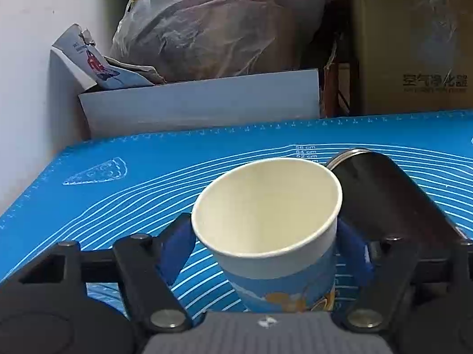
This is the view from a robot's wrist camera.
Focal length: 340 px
width (the white box located at <240, 100>): 0.06 metres
depth order the paper cup located at <265, 217> vs the white box located at <240, 100> - farther: the white box
